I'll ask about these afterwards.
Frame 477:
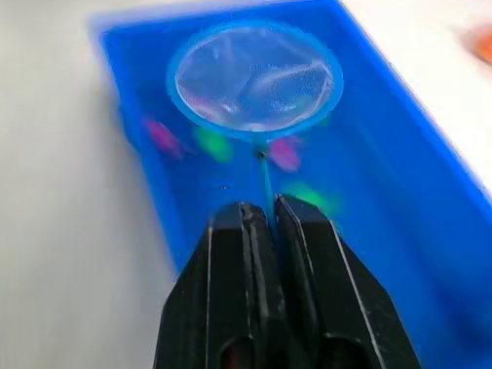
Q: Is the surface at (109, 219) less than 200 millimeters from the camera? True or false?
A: false
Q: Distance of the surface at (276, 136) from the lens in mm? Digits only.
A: 156
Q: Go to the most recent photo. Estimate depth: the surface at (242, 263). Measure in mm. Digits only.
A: 67
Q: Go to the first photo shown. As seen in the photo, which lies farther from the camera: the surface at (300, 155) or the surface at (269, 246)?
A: surface at (300, 155)
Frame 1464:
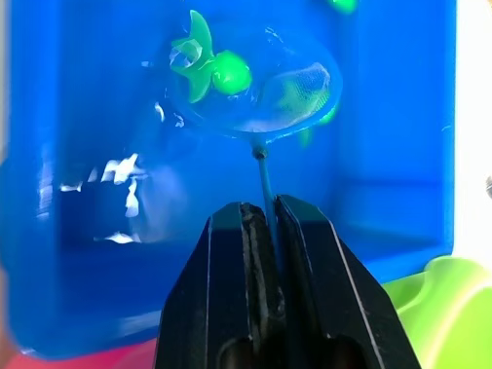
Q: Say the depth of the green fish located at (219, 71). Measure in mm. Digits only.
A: 162
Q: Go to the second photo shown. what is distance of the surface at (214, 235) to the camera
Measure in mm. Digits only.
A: 74
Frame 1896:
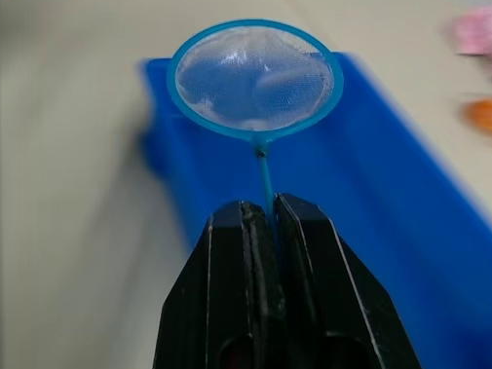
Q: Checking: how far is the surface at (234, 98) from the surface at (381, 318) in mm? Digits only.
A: 119
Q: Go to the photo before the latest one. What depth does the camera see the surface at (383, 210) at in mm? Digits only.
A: 219
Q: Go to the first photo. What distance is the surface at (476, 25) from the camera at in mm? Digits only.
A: 440
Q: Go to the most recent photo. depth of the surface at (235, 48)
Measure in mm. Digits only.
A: 173
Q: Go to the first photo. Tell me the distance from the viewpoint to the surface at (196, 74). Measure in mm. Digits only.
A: 170
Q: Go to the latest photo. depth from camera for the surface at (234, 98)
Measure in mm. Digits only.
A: 161
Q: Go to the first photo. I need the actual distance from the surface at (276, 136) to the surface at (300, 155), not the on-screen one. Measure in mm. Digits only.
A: 131
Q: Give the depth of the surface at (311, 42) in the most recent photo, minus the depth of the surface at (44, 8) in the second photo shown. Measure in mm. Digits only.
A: 86
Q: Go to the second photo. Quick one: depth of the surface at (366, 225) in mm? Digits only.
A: 224
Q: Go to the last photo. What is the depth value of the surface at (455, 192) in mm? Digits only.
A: 262
